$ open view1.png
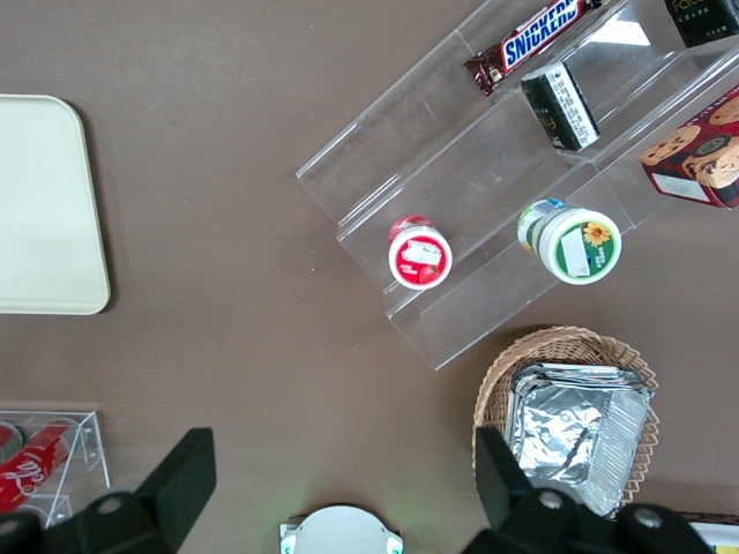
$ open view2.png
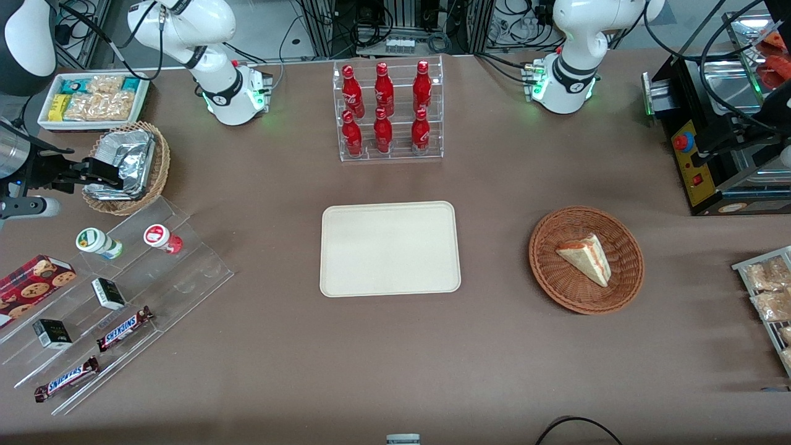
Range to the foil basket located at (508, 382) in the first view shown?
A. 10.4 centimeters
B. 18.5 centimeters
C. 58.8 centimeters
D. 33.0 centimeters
C
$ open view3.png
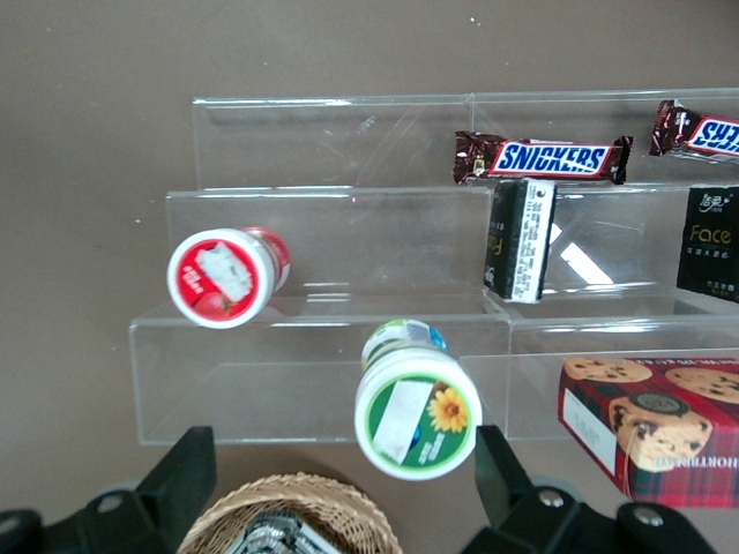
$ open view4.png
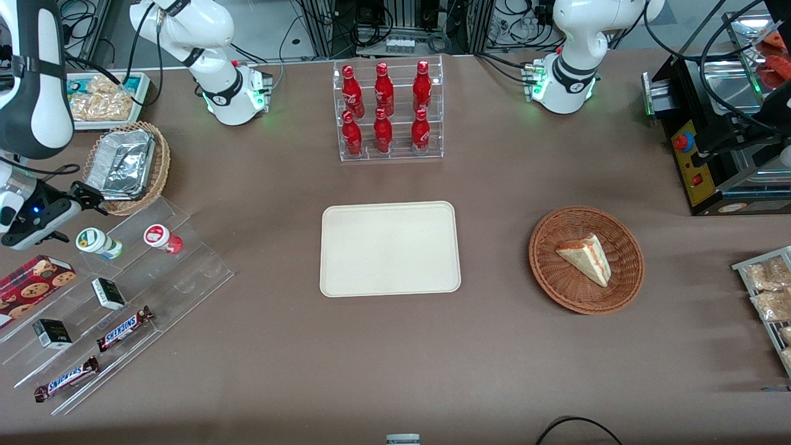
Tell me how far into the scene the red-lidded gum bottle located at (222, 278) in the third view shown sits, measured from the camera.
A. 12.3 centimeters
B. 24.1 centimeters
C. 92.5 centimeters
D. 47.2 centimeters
B
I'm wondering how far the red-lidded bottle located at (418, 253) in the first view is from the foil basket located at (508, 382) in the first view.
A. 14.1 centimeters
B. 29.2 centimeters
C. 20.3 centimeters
B
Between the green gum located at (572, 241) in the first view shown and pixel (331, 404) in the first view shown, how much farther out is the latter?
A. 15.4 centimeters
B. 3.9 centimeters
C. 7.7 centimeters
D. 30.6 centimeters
D
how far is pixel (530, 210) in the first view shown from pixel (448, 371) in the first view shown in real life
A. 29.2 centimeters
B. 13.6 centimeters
A
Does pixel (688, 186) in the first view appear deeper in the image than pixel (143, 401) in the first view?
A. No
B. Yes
A
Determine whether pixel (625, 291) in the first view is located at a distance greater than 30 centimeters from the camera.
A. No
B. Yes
B
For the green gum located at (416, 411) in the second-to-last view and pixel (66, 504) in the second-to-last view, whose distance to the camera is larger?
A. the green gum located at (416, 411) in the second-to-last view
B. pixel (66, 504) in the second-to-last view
B
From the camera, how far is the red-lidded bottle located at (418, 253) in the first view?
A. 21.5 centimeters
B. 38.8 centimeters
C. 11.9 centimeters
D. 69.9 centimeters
B
